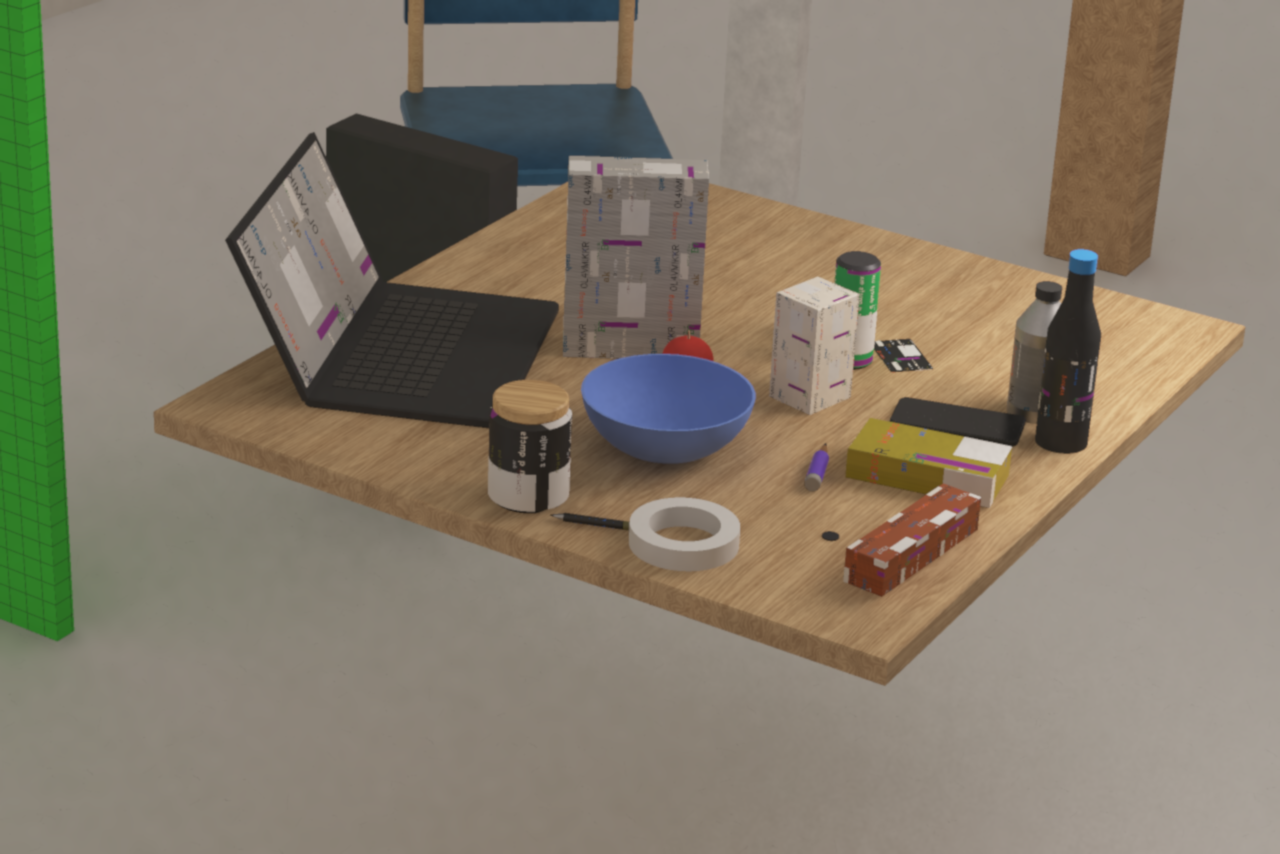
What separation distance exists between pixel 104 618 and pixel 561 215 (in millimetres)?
1087

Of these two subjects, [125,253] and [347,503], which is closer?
[347,503]

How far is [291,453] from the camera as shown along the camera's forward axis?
3.176m

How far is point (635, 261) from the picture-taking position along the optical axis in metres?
3.369

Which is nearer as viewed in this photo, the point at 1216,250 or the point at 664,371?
the point at 664,371

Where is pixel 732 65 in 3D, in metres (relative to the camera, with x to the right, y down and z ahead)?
(0.179, -0.699, 5.581)

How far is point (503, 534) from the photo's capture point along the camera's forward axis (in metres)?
3.044

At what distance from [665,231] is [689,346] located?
137 mm

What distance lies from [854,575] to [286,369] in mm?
780

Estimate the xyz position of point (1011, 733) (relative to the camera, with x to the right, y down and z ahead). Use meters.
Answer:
(0.543, 0.448, 4.220)

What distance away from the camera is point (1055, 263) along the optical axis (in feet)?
18.954

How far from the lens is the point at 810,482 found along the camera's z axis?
3142 millimetres

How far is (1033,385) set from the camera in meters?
3.298

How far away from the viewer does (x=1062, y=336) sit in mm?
3196

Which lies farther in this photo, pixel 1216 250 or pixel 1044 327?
pixel 1216 250

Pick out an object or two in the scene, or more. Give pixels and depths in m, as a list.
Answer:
- bottle (1070,363): 3.204 m
- marker (817,469): 3.156 m

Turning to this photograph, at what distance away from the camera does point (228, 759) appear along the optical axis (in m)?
4.073

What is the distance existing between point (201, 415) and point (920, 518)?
827 mm
